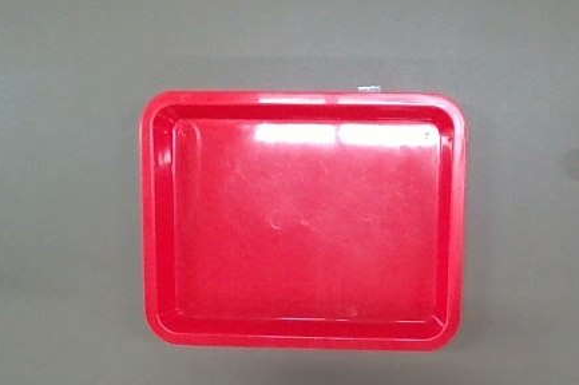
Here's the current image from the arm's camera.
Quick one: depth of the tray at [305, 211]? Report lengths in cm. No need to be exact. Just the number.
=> 57
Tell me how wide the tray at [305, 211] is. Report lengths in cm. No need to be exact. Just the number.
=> 33
